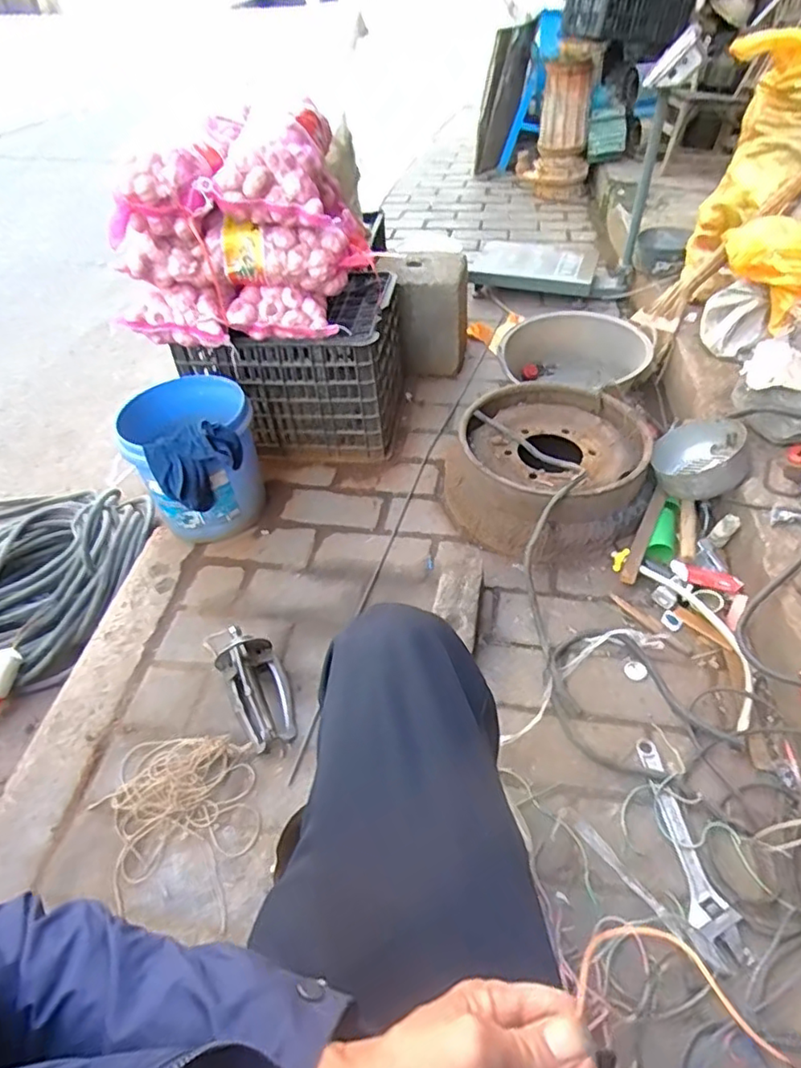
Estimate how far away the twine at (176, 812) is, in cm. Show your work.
Edges: (220, 736), (220, 935)
True span parallel to the image plane ≈ 29.4 cm
Span in pixels = 935 - 736 = 199 px
Focal length ≈ 600 px
Distance from the camera = focal length * true span / span in pixels = 600 * 29.4 / 199 = 88.6 cm
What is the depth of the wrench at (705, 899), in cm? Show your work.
Edges: (654, 744), (722, 973)
True span parallel to the image plane ≈ 32.7 cm
Span in pixels = sqrt((722 - 654)^2 + (973 - 744)^2) = 239 px
Distance from the camera = focal length * true span / span in pixels = 600 * 32.7 / 239 = 82.1 cm
